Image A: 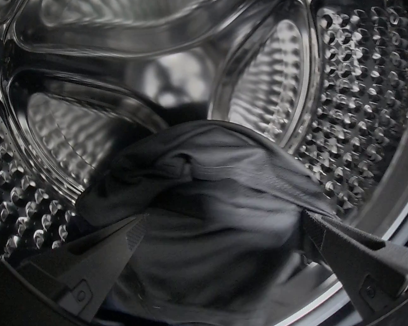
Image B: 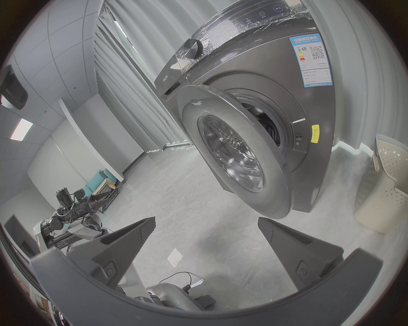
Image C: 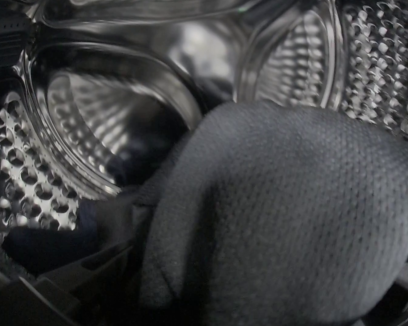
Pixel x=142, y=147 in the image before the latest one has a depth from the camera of 141.2 inches.
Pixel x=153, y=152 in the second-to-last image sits 125.9 inches from the camera.
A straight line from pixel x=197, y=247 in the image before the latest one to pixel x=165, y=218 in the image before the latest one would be 18.0 inches long.
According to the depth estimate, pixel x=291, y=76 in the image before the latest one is 6.2 inches from the camera.
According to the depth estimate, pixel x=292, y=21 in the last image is 5.5 inches from the camera.
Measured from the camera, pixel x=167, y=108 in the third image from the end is 6.9 inches away.
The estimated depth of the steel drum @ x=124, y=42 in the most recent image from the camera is 5.3 inches.
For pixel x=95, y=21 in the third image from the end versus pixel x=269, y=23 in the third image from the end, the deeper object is pixel x=269, y=23 in the third image from the end.
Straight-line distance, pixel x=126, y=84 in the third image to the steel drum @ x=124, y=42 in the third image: 1.8 inches.
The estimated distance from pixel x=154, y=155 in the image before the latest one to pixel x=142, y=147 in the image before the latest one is 45.3 inches.
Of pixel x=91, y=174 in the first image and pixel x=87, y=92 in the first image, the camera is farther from pixel x=91, y=174 in the first image.
